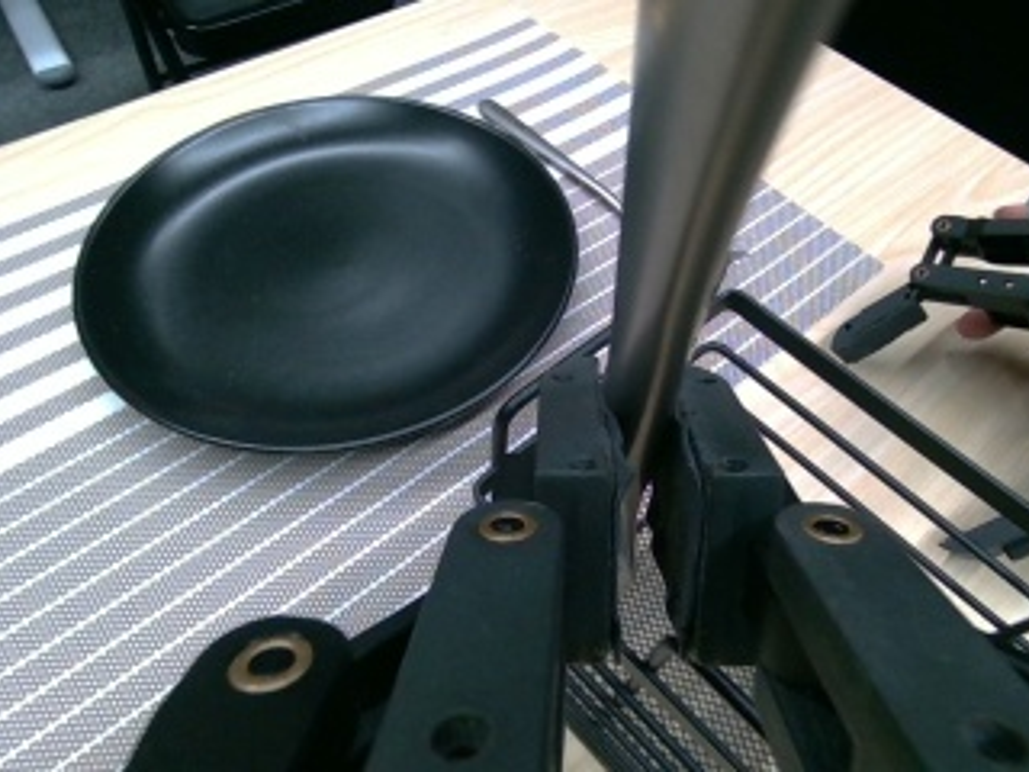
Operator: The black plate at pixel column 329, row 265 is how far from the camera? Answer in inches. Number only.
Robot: 12.7
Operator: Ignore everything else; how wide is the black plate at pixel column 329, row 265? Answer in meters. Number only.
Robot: 0.206
